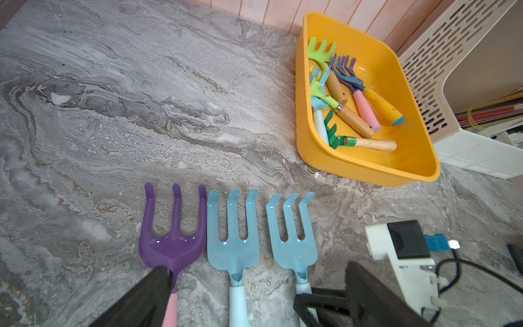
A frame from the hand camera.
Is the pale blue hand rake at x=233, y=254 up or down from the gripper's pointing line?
down

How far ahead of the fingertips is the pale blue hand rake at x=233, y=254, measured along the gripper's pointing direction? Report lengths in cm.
8.9cm

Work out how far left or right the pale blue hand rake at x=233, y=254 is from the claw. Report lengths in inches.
1.1in to the left

